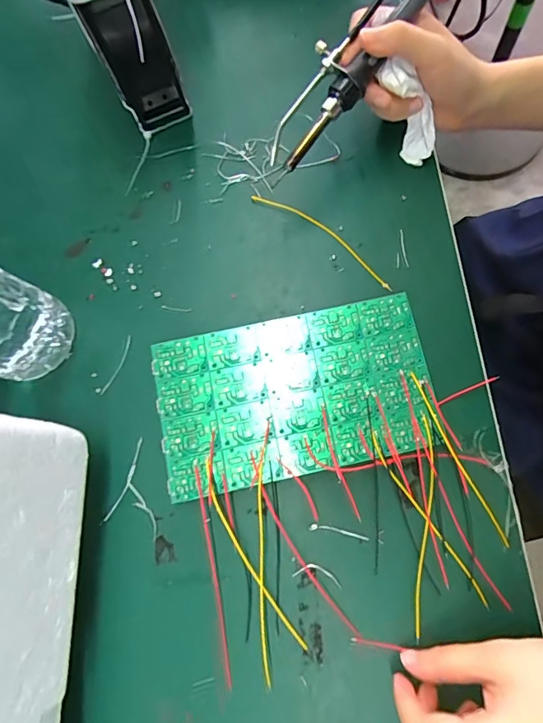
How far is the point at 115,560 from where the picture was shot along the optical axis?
0.30 metres

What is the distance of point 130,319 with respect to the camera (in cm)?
34.0

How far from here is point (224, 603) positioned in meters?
0.29

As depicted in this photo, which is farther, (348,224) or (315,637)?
(348,224)

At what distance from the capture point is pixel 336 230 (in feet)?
1.11

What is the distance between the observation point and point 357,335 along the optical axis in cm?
30.5

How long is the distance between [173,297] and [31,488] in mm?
154

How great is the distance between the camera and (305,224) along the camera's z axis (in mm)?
341

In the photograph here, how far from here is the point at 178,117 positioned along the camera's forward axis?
36.9cm

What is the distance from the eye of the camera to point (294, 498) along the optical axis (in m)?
0.30

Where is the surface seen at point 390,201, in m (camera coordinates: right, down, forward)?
(0.091, -0.122, 0.337)

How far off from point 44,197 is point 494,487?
1.275 feet

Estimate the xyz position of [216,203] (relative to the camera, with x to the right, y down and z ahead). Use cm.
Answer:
(-4.0, -12.2, 35.3)

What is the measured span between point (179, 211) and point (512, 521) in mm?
315

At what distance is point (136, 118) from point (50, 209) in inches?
3.80

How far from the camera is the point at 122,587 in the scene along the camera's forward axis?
0.30 meters

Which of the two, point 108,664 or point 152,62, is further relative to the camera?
point 152,62

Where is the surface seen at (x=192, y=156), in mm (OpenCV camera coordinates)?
(-60, -162, 362)

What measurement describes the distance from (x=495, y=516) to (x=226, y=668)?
188 millimetres

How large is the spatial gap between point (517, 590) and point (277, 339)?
21.6 centimetres

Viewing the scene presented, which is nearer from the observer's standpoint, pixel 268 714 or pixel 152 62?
pixel 268 714
